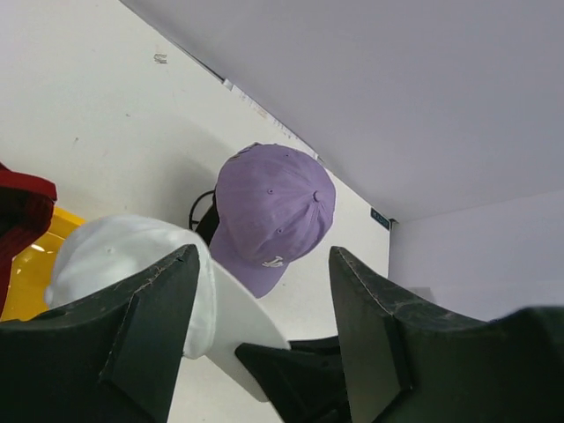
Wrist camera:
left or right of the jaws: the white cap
Left.
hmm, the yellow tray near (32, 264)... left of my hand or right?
Left.
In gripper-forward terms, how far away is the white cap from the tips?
37 millimeters.
